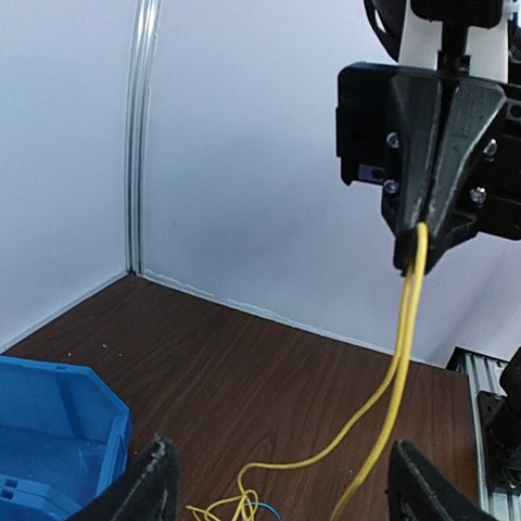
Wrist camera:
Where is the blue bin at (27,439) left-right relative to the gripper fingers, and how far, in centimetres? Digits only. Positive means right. -30.2
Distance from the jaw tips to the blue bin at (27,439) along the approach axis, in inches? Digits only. 6.1
